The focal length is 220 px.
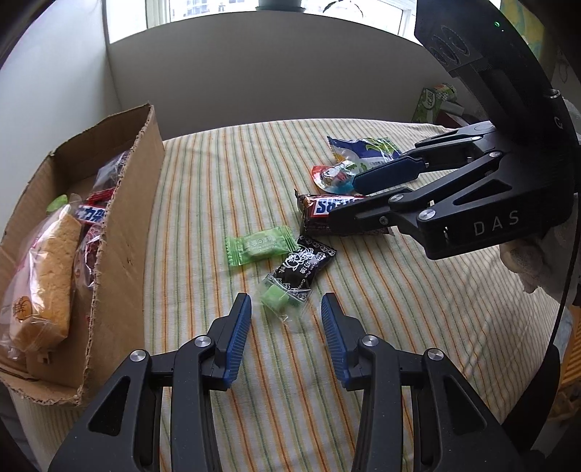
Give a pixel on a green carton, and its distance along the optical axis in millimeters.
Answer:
[434, 104], 620 millimeters

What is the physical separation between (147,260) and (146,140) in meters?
0.095

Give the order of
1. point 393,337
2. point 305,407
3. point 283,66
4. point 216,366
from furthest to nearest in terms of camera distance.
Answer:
1. point 283,66
2. point 393,337
3. point 305,407
4. point 216,366

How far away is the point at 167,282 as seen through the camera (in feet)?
0.433

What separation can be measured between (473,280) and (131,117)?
1.210 feet

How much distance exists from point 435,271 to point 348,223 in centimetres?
9.3

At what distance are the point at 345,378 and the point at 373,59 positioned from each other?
851mm

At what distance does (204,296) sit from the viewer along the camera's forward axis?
0.130 m

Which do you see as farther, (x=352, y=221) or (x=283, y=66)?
(x=283, y=66)

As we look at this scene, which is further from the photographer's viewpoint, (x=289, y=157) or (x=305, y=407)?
(x=289, y=157)

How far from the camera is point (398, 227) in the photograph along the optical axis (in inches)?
3.79

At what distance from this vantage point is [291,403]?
9.6 centimetres

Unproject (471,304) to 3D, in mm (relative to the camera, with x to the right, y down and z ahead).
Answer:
(151, 51, 130)

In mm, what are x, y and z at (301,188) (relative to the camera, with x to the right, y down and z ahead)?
(13, -46, 189)

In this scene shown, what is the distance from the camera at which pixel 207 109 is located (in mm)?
558

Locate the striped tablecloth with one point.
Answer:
[418,327]

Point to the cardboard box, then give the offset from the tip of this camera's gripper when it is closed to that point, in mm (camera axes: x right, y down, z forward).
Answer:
[124,236], offset (-91, -37, -29)

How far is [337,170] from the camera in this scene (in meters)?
0.179

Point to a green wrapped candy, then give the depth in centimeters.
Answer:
(260, 245), 14.9 centimeters

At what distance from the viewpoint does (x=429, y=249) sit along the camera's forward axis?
0.070 m

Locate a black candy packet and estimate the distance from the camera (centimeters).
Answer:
(303, 267), 13.8 centimeters

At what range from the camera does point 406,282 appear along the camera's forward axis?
14.2 cm
